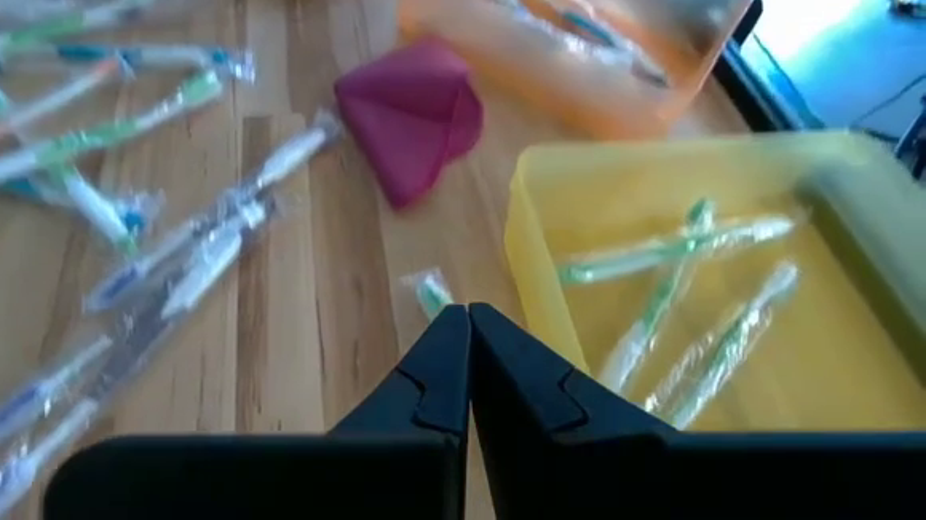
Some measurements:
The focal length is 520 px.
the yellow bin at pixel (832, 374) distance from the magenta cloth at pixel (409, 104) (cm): 32
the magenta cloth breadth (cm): 9
